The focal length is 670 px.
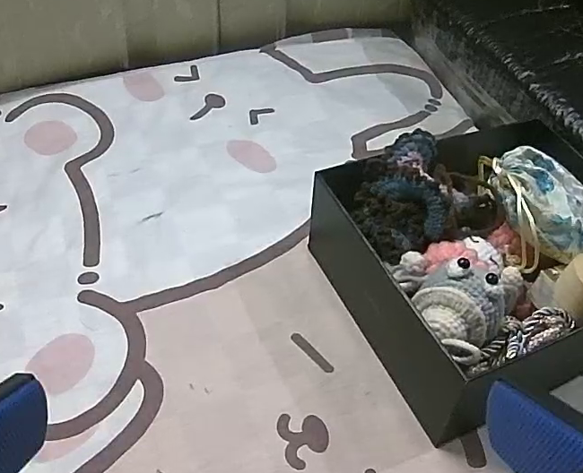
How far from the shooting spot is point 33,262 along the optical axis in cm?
44.4

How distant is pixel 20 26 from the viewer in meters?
0.536

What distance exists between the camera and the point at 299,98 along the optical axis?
583mm

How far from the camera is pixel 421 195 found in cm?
40.6

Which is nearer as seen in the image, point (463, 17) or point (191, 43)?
point (463, 17)

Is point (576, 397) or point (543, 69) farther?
point (543, 69)

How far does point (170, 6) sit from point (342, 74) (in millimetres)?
171

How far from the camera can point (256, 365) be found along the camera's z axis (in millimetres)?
396

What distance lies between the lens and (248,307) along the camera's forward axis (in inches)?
16.83

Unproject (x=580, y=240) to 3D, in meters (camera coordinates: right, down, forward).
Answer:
(0.183, 0.003, 0.395)

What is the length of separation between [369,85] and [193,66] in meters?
0.164

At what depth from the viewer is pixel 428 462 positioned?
352 mm

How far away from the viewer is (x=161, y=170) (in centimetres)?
51.4

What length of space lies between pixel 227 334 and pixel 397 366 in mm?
107

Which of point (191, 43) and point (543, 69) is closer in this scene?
point (543, 69)

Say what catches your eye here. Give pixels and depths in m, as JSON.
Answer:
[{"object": "black open box", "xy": [359, 244], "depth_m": 0.386}, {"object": "grey crochet toy", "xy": [466, 293], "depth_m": 0.347}, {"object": "floral drawstring pouch", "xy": [552, 199], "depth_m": 0.401}, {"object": "cartoon-bear mat", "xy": [0, 217], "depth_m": 0.474}]

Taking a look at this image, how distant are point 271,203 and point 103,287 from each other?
139 millimetres

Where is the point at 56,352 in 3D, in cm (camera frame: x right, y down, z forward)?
(-14.5, 7.3, 39.5)
